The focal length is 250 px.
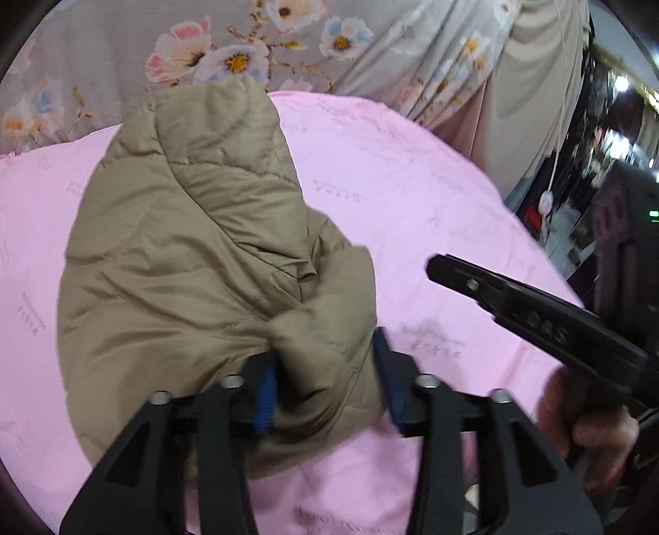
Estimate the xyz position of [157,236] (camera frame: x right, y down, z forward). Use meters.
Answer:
(-0.098, -0.018, 0.121)

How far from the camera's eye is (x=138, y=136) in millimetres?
129

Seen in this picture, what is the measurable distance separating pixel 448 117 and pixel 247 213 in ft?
3.282

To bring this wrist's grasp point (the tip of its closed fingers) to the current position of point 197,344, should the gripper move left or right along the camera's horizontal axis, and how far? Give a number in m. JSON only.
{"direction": "left", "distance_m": 0.066}

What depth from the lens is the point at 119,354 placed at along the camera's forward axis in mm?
90

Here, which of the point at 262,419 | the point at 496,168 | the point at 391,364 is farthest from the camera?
the point at 496,168

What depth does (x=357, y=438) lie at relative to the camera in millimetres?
200

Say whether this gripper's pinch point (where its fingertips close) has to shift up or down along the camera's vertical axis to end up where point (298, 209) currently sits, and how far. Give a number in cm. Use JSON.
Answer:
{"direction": "up", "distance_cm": 7.1}

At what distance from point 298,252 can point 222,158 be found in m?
0.076

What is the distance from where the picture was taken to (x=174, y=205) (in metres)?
0.129

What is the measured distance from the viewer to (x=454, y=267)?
0.142 meters

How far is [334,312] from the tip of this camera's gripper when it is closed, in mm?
26

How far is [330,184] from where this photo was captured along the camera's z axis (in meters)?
0.445

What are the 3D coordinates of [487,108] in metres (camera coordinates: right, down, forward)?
(0.605, -0.607, 0.682)

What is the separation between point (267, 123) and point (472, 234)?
46.3 centimetres

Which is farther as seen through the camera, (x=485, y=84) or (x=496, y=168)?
(x=496, y=168)

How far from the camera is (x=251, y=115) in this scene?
0.141m

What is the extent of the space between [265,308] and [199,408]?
7.3cm

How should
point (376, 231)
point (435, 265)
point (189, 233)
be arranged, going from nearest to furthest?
point (189, 233) < point (435, 265) < point (376, 231)

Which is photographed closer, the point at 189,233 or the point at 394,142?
the point at 189,233

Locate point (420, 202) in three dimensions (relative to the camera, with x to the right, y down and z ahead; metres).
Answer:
(0.187, -0.134, 0.486)

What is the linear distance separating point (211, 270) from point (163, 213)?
0.048 metres

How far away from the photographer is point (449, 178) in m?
0.624

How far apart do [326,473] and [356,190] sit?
0.435 meters

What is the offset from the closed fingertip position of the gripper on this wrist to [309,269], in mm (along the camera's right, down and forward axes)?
(-11, -34, 15)

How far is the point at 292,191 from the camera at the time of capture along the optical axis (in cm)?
15.4
